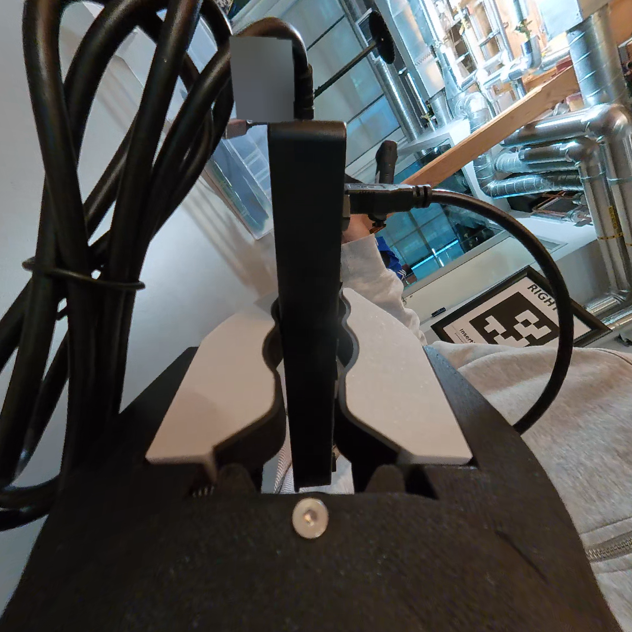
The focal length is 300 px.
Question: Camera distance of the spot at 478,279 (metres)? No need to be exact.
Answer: 3.5 metres

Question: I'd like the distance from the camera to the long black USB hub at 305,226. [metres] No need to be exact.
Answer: 0.1 metres

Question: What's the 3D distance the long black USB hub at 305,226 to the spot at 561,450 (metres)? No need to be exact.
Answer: 0.3 metres

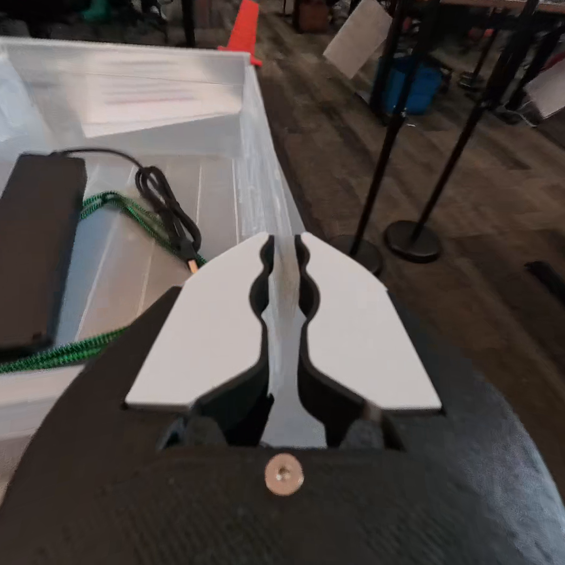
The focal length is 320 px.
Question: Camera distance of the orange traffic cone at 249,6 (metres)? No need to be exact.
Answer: 2.3 metres

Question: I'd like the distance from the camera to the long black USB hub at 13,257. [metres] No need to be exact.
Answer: 0.2 metres

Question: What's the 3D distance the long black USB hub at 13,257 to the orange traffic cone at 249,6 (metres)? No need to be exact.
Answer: 3.0 metres

